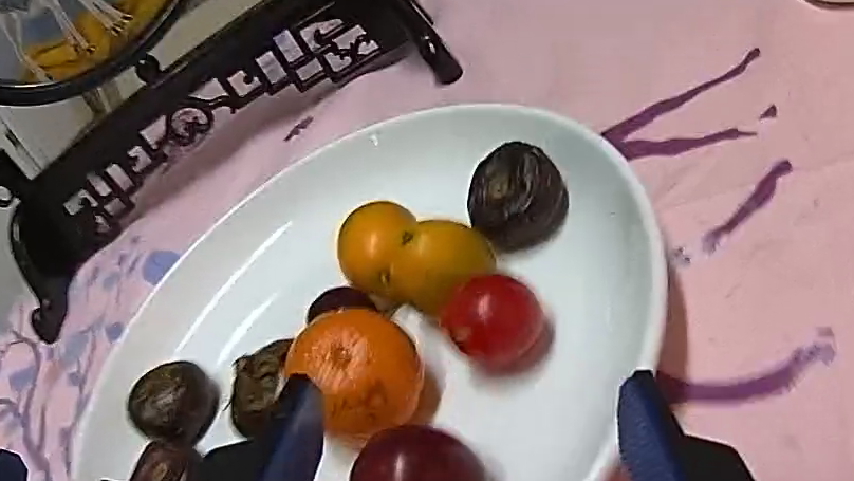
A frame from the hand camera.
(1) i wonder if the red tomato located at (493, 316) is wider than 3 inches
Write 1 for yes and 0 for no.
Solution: 0
